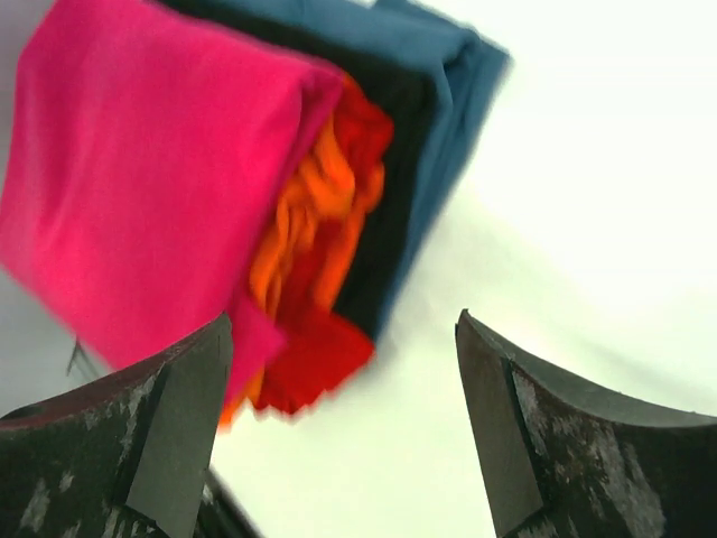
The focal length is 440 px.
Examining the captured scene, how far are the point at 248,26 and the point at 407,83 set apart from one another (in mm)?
135

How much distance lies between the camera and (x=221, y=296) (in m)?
0.22

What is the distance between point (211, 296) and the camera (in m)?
0.22

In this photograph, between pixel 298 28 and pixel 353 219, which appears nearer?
pixel 353 219

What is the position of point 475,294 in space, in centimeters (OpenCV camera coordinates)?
(6.6, 1.3, 25.5)

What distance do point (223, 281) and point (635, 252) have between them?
0.20 metres

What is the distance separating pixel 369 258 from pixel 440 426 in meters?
0.11

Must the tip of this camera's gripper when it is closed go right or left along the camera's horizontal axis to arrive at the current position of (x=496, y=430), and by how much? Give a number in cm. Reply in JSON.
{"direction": "right", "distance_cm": 3.9}

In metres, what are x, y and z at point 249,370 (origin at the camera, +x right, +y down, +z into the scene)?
(-0.061, 0.054, 0.239)

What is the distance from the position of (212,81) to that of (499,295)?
0.630 feet

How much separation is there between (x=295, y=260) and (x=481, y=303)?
0.357ft

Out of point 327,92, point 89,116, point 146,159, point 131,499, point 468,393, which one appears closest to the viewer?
point 131,499

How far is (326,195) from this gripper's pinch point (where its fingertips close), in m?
0.09

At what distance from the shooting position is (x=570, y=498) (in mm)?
70

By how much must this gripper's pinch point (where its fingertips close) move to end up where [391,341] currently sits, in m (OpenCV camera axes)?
(0.026, 0.026, 0.138)

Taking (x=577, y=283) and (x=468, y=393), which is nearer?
(x=468, y=393)

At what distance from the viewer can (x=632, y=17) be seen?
0.21 m

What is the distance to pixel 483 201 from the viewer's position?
25.3 cm

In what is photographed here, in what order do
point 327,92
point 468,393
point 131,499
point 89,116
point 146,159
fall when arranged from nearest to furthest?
point 131,499 → point 468,393 → point 327,92 → point 146,159 → point 89,116

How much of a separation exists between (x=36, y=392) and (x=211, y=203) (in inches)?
19.63

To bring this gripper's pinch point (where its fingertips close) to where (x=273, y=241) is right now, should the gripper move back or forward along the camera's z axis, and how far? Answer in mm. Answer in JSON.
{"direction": "forward", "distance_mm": 74}

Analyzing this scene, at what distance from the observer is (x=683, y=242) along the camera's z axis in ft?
0.66

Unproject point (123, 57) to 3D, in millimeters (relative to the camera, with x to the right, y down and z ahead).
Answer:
(-144, -129, 263)

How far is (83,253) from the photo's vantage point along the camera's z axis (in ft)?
0.90

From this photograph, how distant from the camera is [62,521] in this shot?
0.219ft

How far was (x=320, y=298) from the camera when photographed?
0.864 ft
